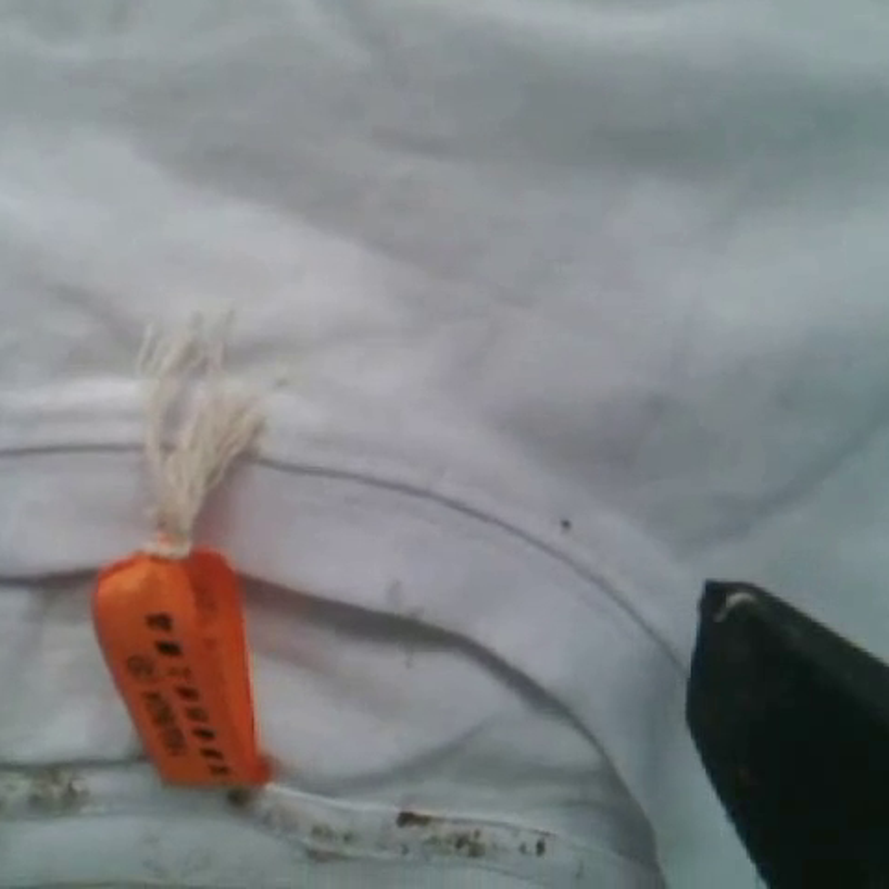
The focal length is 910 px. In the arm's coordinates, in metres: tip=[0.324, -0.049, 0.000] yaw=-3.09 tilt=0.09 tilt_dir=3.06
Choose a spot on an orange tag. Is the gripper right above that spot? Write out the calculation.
Orange tag: pixel (169, 615)
Where the gripper would land: (334, 586)
Offset right in the picture ≈ -0.022 m
Offset up in the picture ≈ 0.009 m, ignoring height (the point only appears below the landing spot because of the viewpoint)
Picture right, in the arm's axes = (cos(yaw), sin(yaw)) = (cos(-3.09), sin(-3.09)) = (-0.999, -0.052)
Picture up, in the arm's axes = (-sin(yaw), cos(yaw)) = (0.052, -0.999)
Move = offset right * picture right + offset up * picture up = -0.022 * (-0.999, -0.052) + 0.009 * (0.052, -0.999) = (0.022, -0.008) m
Goal = tip + move = (0.324, -0.049) + (0.022, -0.008) = (0.346, -0.057) m
Length of the move = sqrt(0.022^2 + (-0.008)^2) = 0.023 m
Lined up (within 0.02 m)? 0.023 >= 0.02, so no
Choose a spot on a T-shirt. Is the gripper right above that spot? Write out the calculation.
T-shirt: pixel (571, 263)
Where the gripper would land: (334, 586)
Offset right in the picture ≈ 0.031 m
Offset up in the picture ≈ 0.046 m
Picture right, in the arm's axes = (cos(yaw), sin(yaw)) = (cos(-3.09), sin(-3.09)) = (-0.999, -0.052)
Picture up, in the arm's axes = (-sin(yaw), cos(yaw)) = (0.052, -0.999)
Move = offset right * picture right + offset up * picture up = 0.031 * (-0.999, -0.052) + 0.046 * (0.052, -0.999) = (-0.029, -0.048) m
Goal = tip + move = (0.324, -0.049) + (-0.029, -0.048) = (0.295, -0.097) m
Length of the move = sqrt((-0.029)^2 + (-0.048)^2) = 0.056 m
Lined up (within 0.02 m)? 0.056 >= 0.02, so no
